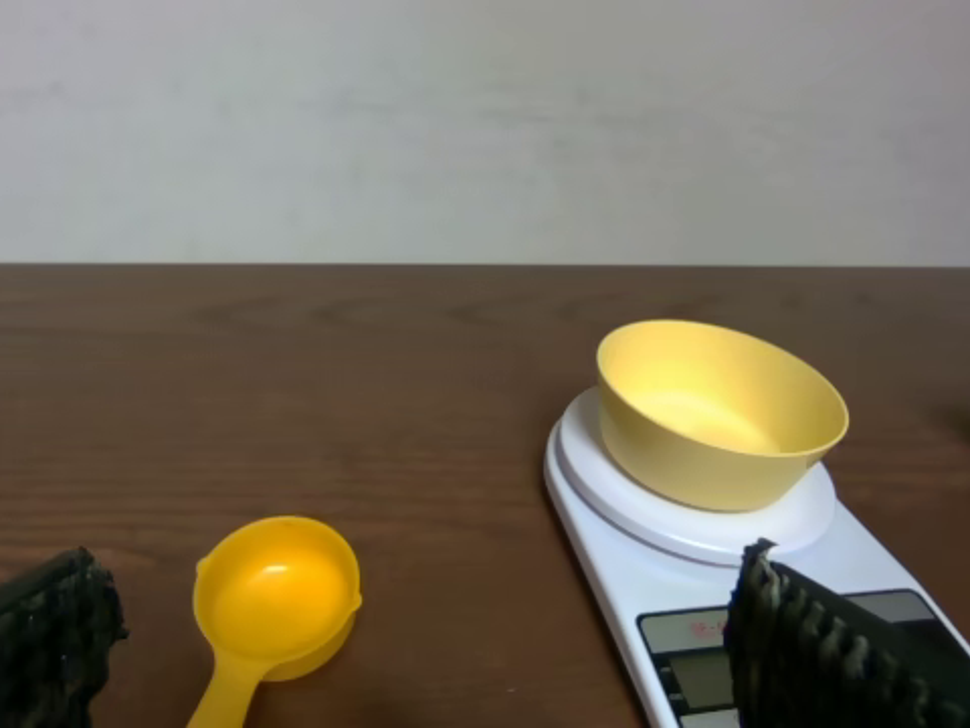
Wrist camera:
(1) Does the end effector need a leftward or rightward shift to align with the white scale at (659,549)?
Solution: Measured against the claw, the white scale at (659,549) lies right.
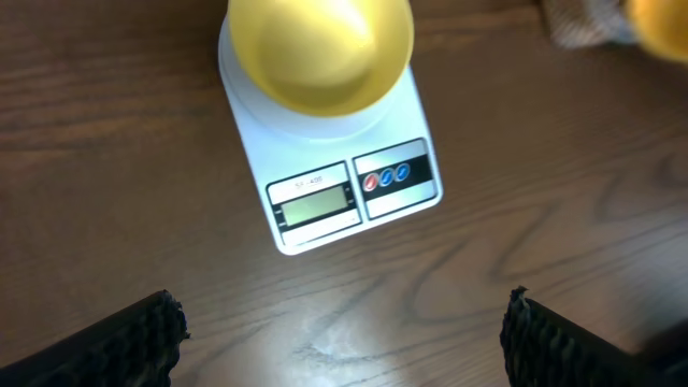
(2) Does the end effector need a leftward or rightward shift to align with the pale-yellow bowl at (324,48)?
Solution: Measured against the claw, the pale-yellow bowl at (324,48) lies left.
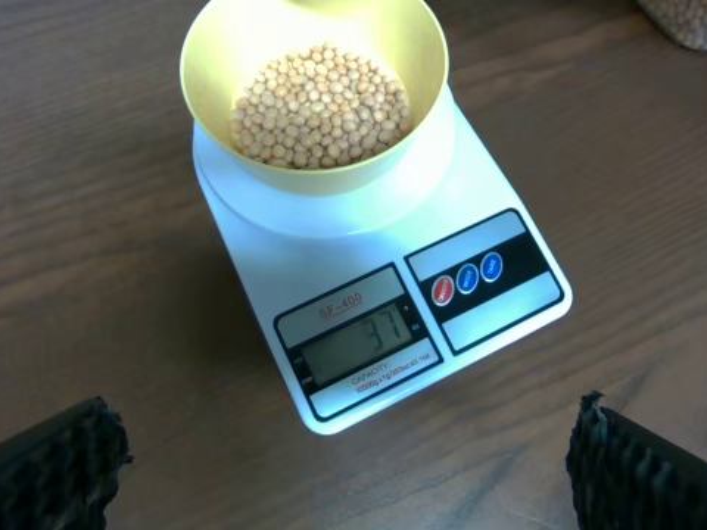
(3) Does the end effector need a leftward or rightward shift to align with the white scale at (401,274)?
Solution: Measured against the claw, the white scale at (401,274) lies right.
